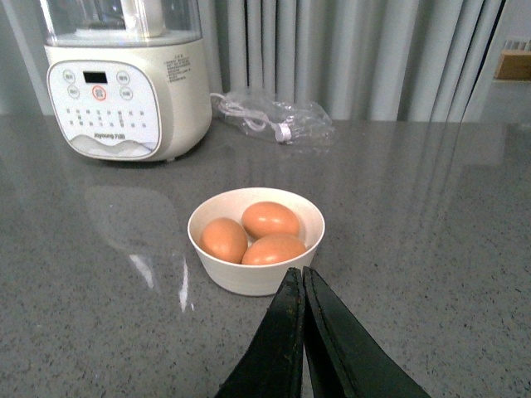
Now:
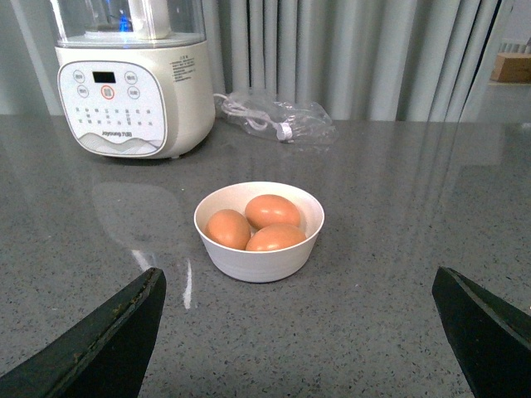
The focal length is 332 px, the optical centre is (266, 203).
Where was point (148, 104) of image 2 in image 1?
[142, 106]
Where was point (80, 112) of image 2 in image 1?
[70, 113]
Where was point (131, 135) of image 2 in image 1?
[124, 137]
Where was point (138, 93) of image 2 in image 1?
[130, 94]
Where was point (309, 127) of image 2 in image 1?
[309, 128]
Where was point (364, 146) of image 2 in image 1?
[365, 147]
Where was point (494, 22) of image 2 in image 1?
[498, 20]
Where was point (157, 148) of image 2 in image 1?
[151, 151]
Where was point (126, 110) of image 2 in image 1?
[119, 112]
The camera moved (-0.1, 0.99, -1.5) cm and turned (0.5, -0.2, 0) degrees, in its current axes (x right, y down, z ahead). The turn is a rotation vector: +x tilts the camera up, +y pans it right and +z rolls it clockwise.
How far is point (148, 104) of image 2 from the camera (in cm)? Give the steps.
In image 1: (142, 106)
Lens distortion: small
Without the rotation = (142, 106) rotated by (-0.5, 0.2, 0) degrees = (144, 109)
Parallax in y = 109 - 104 = 5 px, too small to triangulate
Depth by eye ≈ 44.4 cm
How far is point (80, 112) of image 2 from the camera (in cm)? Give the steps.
In image 1: (70, 113)
Lens distortion: small
Without the rotation = (70, 113) rotated by (-0.5, 0.2, 0) degrees = (72, 116)
Parallax in x = 72 - 80 = -8 px, too small to triangulate
Depth by eye ≈ 46.1 cm
